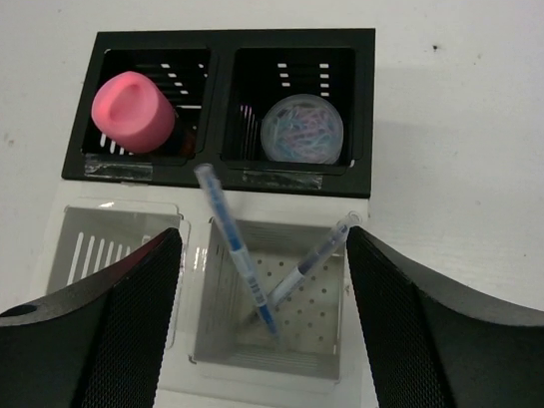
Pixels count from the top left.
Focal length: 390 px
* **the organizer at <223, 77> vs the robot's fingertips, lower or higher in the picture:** Higher
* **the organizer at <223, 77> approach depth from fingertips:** 12.4 centimeters
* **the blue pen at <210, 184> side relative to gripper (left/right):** Left
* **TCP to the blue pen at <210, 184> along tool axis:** 4.7 centimeters
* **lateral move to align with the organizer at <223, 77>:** Left by 2.6 centimeters
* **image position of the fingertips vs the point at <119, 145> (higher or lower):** Lower
